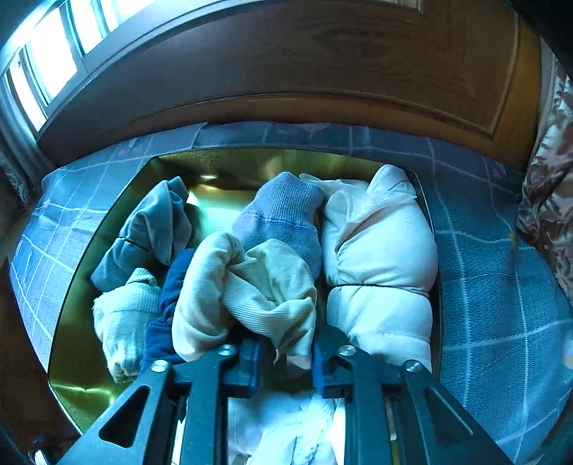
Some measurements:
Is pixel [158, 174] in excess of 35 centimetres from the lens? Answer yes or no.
no
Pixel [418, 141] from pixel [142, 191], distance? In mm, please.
Approximately 314 millimetres.
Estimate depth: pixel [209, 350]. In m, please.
Close to 0.07 metres.
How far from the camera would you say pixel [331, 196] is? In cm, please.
Its depth is about 13 centimetres.
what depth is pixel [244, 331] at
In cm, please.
Approximately 9 centimetres.
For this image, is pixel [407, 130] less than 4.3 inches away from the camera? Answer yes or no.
no
